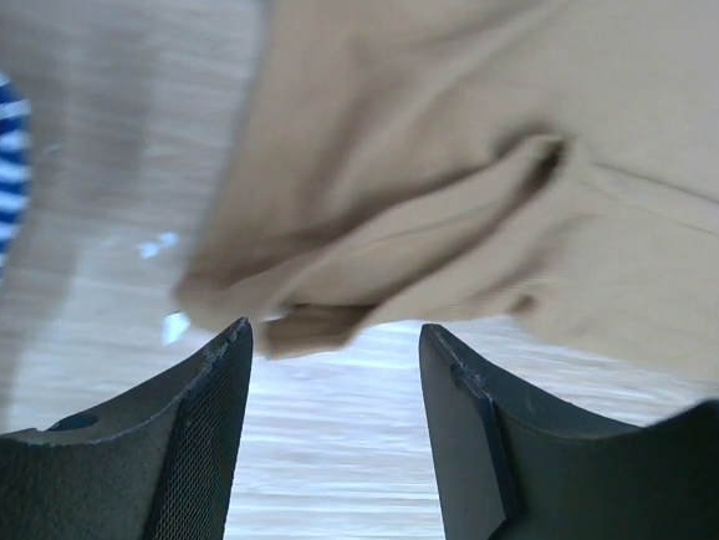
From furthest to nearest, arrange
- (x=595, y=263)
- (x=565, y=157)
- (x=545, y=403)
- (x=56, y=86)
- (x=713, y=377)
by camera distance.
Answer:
(x=713, y=377) > (x=595, y=263) > (x=565, y=157) > (x=56, y=86) > (x=545, y=403)

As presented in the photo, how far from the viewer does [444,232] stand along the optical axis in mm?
268

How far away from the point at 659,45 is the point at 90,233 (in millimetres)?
318

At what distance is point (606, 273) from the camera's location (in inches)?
11.97

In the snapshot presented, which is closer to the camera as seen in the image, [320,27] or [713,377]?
[320,27]

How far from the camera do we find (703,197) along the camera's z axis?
0.31 meters

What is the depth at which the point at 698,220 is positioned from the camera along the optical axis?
31.2 cm

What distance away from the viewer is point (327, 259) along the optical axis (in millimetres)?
243

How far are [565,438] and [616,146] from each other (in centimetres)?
27.3

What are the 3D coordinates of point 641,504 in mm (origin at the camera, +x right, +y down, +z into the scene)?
(27, 23, 47)

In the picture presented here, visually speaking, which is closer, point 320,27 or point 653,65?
point 320,27

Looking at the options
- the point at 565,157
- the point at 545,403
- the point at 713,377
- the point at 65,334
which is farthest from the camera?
the point at 713,377

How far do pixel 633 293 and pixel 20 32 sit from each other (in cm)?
35.4

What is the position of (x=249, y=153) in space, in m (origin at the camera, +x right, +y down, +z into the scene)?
(-0.053, -0.056, 0.233)

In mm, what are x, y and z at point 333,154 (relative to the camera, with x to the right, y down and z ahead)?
(-13, -57, 243)

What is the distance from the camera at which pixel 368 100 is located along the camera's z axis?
241mm

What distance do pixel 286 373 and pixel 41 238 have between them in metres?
0.14

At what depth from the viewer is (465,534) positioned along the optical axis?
0.10 metres

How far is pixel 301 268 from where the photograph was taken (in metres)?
0.23

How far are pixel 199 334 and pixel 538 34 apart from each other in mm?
234

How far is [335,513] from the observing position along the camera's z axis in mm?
295

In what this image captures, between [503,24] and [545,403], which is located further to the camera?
[503,24]

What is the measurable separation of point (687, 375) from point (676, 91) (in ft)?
0.63
